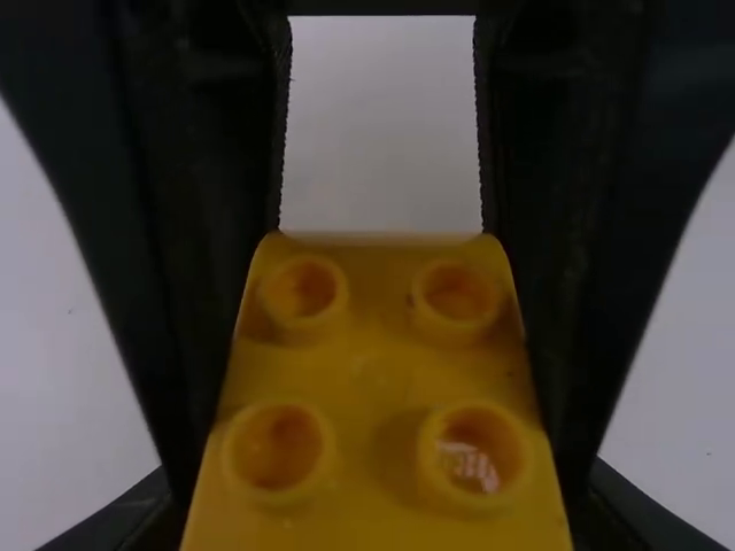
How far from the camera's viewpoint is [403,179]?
0.492 ft

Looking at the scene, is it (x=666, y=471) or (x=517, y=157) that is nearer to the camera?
(x=517, y=157)

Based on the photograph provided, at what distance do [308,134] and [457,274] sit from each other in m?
0.118

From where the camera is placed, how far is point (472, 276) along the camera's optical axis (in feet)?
0.212

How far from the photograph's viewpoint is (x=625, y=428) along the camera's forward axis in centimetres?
10.3

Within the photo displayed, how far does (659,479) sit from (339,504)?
3.26 inches

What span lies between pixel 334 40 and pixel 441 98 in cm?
6.3

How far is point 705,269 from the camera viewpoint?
128 millimetres

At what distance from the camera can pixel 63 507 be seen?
9.6cm

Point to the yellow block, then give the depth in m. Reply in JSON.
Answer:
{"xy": [372, 380], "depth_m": 0.059}

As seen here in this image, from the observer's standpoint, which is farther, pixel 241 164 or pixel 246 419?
pixel 241 164

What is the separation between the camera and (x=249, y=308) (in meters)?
0.067

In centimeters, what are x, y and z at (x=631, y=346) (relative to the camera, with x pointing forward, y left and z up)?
(5.3, -3.0, -0.8)

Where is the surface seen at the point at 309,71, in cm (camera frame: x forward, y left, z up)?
(18.7, 2.8, 8.7)

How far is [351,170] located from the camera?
153 mm

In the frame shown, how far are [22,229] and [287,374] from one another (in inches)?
5.25

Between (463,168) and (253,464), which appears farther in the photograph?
(463,168)

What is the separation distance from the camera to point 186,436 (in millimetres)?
59
